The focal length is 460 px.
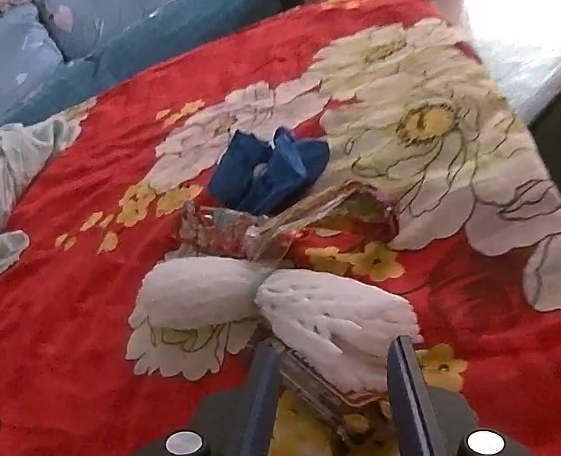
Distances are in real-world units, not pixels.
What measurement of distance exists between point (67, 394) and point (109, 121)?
1.351ft

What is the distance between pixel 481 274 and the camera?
0.614ft

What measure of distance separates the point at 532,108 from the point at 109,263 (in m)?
0.50

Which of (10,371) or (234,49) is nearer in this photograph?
(10,371)

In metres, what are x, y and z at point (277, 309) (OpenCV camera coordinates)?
(-0.001, 0.033, 0.185)

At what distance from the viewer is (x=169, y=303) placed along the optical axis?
225 mm

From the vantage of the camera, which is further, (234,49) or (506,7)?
(506,7)

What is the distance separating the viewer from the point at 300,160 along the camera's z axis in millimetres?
266

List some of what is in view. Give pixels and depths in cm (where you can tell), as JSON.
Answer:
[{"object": "clear wrapper", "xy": [333, 394]}, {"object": "red flowered blanket", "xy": [41, 309], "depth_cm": 30.8}]

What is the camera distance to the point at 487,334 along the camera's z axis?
0.542ft

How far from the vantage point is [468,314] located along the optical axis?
0.18 meters

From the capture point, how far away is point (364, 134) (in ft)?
0.95

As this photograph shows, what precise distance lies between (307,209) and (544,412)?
0.455 ft

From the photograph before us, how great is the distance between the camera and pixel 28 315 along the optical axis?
0.31 meters

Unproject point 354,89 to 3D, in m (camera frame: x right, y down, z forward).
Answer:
(0.056, -0.109, 0.347)

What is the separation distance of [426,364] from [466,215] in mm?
80

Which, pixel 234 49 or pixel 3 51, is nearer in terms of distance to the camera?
pixel 234 49

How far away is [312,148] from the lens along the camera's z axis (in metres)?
0.28
